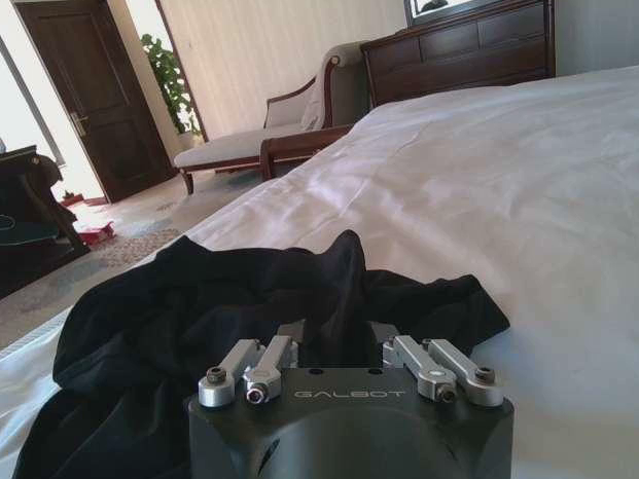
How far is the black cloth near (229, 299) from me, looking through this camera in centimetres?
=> 32
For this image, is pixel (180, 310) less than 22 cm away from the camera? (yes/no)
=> No
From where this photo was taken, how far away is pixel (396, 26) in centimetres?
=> 302
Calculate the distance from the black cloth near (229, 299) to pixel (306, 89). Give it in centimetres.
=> 345
